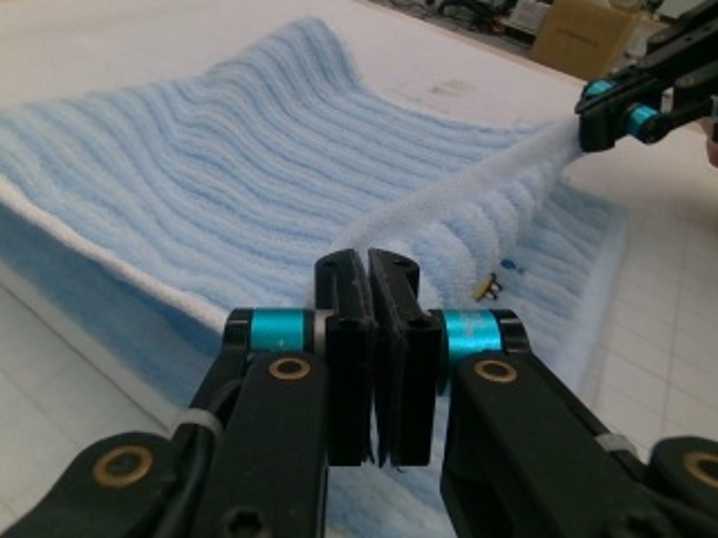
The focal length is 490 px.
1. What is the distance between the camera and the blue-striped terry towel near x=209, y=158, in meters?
The camera is 0.219 m from the blue-striped terry towel near x=209, y=158.
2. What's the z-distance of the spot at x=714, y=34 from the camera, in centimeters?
Maybe 25.7 cm.
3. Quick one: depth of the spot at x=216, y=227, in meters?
Looks like 0.193 m.
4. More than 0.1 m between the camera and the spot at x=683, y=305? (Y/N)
Y.
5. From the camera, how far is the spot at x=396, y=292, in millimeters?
Depth: 92 mm.
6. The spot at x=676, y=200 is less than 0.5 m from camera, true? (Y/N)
Y.
